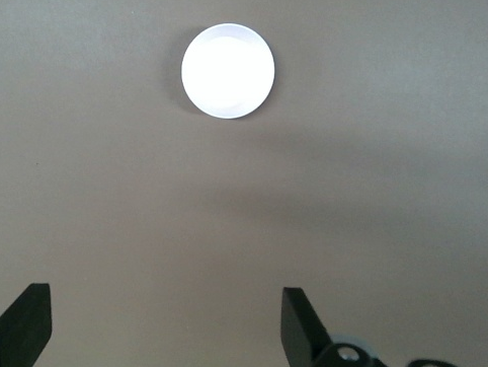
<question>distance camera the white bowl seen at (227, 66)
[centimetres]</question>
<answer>54.4 centimetres.</answer>
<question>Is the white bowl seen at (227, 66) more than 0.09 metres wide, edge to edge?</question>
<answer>Yes.</answer>
